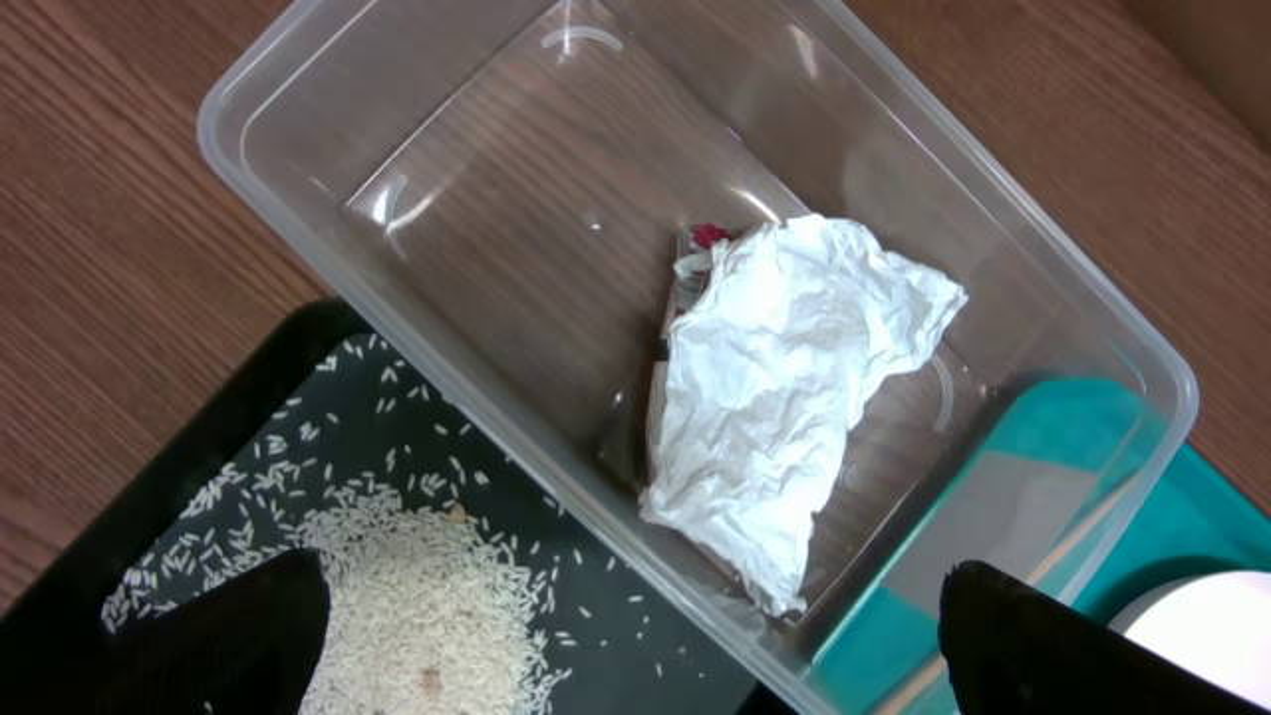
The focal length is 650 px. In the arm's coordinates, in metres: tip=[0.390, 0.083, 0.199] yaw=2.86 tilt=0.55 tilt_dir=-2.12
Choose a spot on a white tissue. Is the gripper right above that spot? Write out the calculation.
White tissue: pixel (819, 316)
Going straight down, the gripper lands at: (577, 488)
Gap right in the picture ~ 0.105 m
Gap up in the picture ~ 0.066 m
Picture right, in the arm's axes = (cos(yaw), sin(yaw)) = (cos(2.86), sin(2.86)) = (-0.961, 0.278)
Picture up, in the arm's axes = (-sin(yaw), cos(yaw)) = (-0.278, -0.961)
Move = gap right * picture right + gap up * picture up = 0.105 * (-0.961, 0.278) + 0.066 * (-0.278, -0.961) = (-0.119, -0.034) m
Goal = tip + move = (0.390, 0.083) + (-0.119, -0.034) = (0.271, 0.049) m
Length of the move = sqrt((-0.119)**2 + (-0.034)**2) = 0.124 m
Lined up (within 0.02 m)? 0.124 >= 0.02, so no
